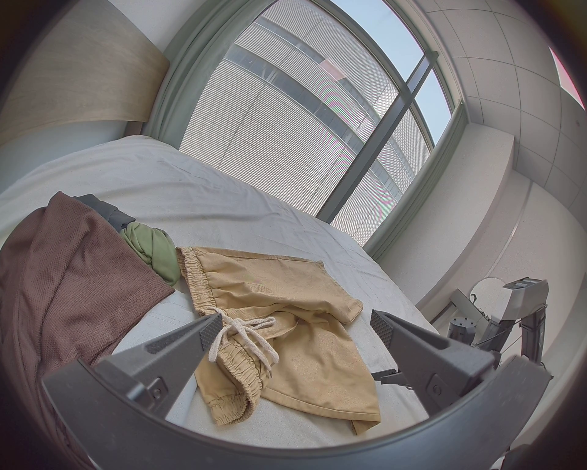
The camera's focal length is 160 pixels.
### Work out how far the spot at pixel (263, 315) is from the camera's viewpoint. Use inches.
8.5 inches

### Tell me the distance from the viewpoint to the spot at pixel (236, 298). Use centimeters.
21.0 centimeters

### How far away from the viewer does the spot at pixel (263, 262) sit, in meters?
0.410 meters

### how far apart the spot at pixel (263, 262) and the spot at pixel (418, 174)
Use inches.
81.4 inches

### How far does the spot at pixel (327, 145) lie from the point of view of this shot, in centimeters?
122.6 centimeters

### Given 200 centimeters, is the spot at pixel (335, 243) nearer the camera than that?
Yep

